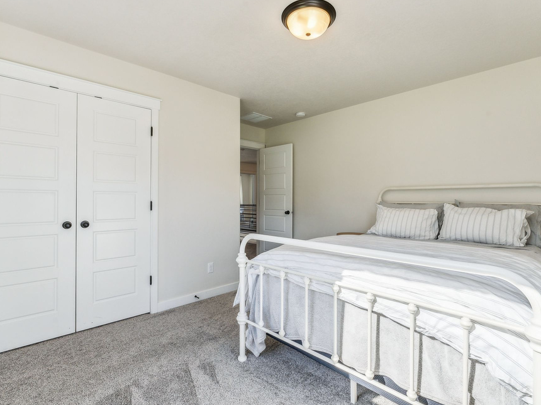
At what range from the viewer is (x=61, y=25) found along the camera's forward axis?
81.6 inches

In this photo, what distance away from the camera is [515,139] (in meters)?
2.52

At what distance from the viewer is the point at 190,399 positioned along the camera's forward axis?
156 cm

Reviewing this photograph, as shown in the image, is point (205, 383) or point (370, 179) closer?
point (205, 383)

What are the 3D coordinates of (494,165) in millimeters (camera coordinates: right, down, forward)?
(2140, -355, 2635)

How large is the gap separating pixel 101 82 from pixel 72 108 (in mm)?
357

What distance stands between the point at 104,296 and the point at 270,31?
2.64m

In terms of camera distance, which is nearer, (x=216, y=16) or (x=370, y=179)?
(x=216, y=16)

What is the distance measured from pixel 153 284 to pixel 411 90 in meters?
3.50

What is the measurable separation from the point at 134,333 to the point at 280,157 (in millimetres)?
3098

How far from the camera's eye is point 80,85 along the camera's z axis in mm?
2367

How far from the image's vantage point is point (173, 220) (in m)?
2.95

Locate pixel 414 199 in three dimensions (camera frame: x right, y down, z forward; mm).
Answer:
(1641, -37, 3158)

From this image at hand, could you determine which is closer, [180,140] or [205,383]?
[205,383]

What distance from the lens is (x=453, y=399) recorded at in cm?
111

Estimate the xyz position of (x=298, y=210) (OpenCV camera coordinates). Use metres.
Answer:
(0.44, 0.12, 4.37)

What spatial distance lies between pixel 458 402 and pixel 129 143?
2.92m

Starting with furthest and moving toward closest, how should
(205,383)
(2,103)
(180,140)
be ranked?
(180,140)
(2,103)
(205,383)

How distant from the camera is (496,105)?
2611mm

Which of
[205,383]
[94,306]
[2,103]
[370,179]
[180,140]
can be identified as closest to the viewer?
[205,383]

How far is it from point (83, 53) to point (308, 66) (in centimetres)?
198

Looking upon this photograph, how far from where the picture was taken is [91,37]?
2232 millimetres

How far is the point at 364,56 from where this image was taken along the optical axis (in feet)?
7.94
